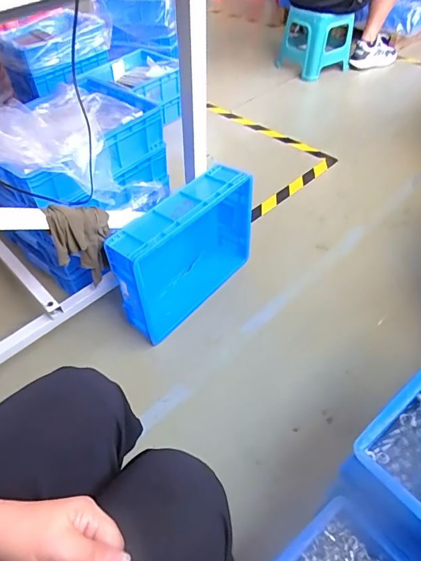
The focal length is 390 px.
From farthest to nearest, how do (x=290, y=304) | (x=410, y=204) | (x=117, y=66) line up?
(x=117, y=66) > (x=410, y=204) > (x=290, y=304)

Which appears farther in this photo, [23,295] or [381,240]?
[23,295]

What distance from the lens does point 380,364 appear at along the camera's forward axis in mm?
964

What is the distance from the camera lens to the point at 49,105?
989 mm

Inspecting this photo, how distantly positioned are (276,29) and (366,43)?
1.513 ft

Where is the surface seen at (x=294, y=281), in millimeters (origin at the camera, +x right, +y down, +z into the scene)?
(229, 6, 1103)

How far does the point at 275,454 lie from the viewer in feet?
2.702

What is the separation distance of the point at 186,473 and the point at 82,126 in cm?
75.4

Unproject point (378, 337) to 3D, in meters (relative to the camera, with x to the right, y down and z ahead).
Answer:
(0.414, 0.143, 1.007)

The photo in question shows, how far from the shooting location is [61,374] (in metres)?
0.458

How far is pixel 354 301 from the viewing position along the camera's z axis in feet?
3.489

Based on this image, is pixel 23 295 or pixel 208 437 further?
pixel 23 295

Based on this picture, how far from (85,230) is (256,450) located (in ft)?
1.924

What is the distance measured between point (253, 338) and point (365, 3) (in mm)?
1636

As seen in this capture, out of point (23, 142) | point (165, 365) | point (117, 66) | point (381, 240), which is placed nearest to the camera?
point (23, 142)

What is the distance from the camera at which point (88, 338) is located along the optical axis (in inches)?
37.84

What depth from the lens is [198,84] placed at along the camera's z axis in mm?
841

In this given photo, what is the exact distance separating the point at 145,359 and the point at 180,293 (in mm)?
231

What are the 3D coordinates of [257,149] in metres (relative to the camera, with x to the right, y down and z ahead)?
(0.179, -0.504, 1.555)

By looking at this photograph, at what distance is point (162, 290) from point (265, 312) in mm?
279

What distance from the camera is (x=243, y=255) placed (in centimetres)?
114.1

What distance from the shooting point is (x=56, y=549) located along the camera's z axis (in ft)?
1.008

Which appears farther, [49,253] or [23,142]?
[49,253]
